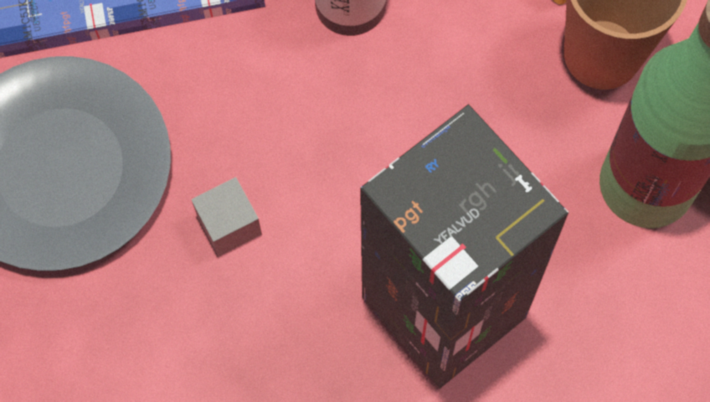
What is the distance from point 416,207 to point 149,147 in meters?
0.26

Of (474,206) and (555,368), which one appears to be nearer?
(474,206)

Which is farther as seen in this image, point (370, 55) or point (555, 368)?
point (370, 55)

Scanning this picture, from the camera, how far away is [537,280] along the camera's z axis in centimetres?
77.0

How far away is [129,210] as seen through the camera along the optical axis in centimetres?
87.0

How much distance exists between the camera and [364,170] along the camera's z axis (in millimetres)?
890

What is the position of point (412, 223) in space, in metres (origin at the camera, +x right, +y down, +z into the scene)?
(0.027, 0.011, 0.672)

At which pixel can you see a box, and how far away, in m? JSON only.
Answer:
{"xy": [455, 244], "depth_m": 0.669}

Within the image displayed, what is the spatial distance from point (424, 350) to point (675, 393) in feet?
0.52

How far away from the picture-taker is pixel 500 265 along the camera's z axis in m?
0.67

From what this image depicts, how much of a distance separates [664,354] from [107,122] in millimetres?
373

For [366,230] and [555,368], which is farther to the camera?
[555,368]

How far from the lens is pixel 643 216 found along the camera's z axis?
0.86 meters

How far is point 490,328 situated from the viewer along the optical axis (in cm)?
79.1

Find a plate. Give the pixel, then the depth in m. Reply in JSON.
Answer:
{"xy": [75, 162], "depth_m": 0.890}

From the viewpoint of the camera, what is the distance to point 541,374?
84.5 cm

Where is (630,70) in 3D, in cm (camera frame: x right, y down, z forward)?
(17.0, -8.1, 87.7)

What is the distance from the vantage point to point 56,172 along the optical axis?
2.911 feet

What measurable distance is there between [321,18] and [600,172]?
20.4 cm
